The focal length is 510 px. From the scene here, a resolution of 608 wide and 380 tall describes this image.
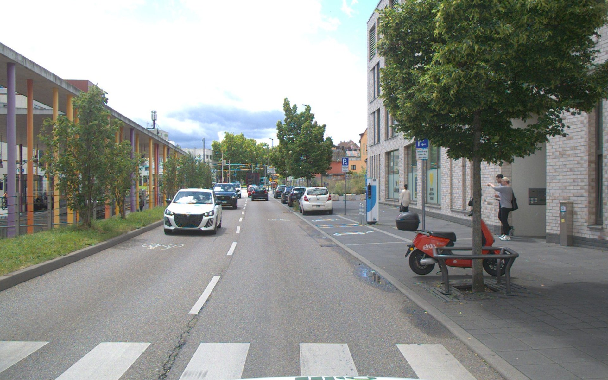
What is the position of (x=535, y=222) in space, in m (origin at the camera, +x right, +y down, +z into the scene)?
(6.85, 1.02, 15.48)

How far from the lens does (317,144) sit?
111 feet

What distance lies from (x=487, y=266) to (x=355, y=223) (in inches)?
489

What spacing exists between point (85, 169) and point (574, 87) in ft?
41.5

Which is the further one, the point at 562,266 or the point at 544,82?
the point at 562,266

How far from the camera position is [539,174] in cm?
1546

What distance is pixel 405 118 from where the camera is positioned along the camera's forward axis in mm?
7878

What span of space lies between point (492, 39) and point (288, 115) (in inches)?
1131

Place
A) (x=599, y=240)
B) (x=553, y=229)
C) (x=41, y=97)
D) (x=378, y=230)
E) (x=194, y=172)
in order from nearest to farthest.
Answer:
(x=599, y=240)
(x=553, y=229)
(x=378, y=230)
(x=41, y=97)
(x=194, y=172)

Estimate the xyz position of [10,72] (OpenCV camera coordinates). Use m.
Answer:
(-11.19, -4.09, 19.16)

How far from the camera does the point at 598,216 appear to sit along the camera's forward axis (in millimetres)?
12125

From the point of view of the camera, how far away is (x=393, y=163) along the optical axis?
35481 mm

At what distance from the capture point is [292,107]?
34382mm

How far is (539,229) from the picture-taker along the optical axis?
1545 centimetres

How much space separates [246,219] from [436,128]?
56.6ft

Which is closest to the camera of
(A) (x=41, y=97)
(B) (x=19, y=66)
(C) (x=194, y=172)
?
(B) (x=19, y=66)

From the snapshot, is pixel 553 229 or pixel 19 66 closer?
pixel 553 229

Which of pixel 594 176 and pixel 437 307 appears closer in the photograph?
pixel 437 307

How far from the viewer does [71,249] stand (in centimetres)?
1089

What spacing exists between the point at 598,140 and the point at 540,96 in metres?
6.07

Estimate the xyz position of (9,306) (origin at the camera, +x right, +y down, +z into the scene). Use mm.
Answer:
(-3877, 1479, 6621)

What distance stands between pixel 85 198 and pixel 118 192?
13.4ft

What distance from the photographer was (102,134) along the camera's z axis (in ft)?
50.6
